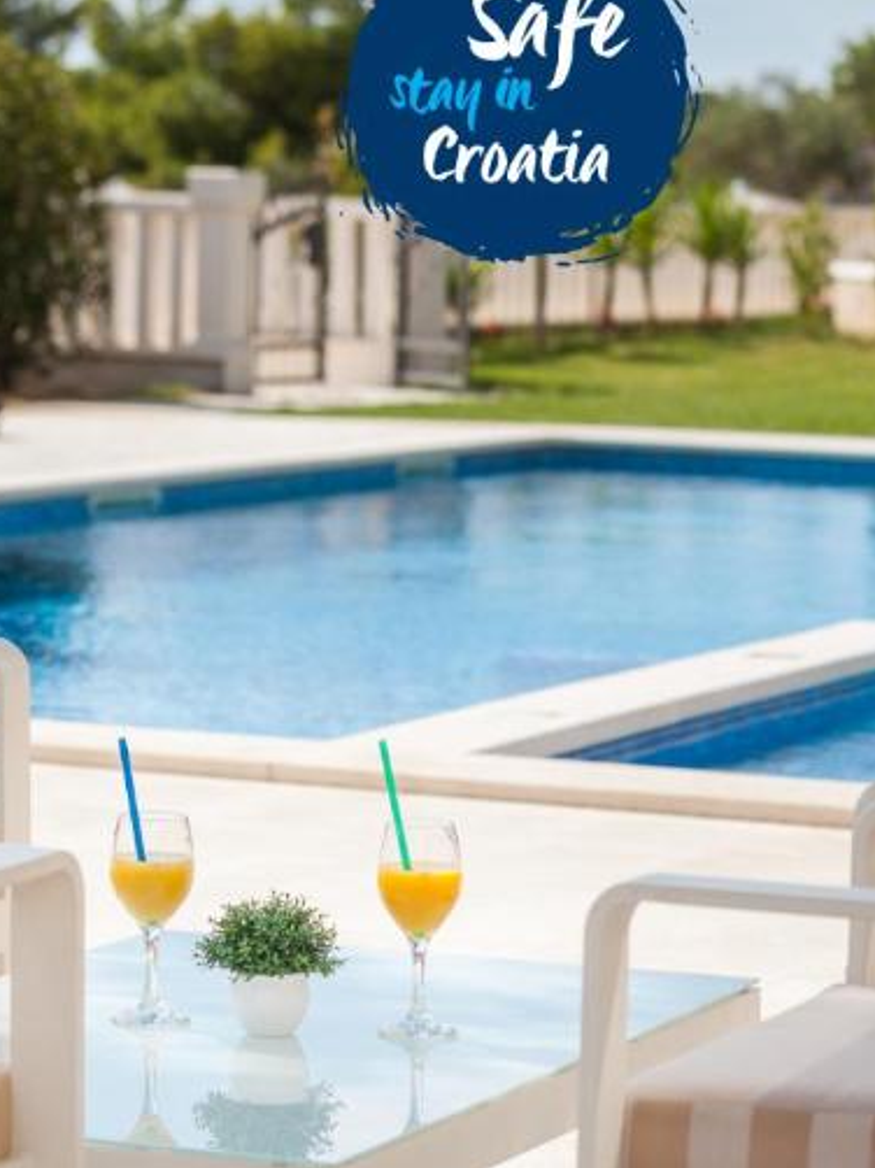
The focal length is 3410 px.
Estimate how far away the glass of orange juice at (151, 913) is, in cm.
367.6
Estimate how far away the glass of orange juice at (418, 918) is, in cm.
360.0
